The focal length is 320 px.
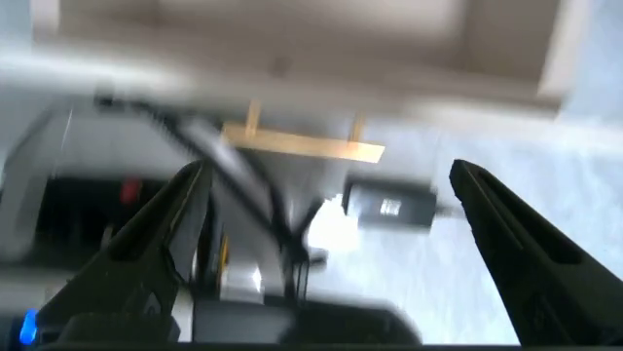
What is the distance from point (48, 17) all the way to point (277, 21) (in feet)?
0.668

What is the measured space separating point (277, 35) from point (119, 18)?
0.497ft

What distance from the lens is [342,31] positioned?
0.350 meters

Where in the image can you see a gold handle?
(302, 144)

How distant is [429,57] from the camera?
356mm

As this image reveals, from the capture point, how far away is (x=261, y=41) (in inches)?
13.84

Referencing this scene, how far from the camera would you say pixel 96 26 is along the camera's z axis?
250 millimetres

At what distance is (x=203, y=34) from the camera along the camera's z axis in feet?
1.145

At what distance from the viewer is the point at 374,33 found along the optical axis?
1.150 ft

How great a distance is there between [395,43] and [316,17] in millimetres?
92

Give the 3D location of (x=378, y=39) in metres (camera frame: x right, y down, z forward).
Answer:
(0.079, -0.151, 0.352)

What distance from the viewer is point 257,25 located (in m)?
0.348

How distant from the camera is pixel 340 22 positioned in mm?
348

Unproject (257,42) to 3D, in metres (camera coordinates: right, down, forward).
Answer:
(-0.055, -0.147, 0.352)
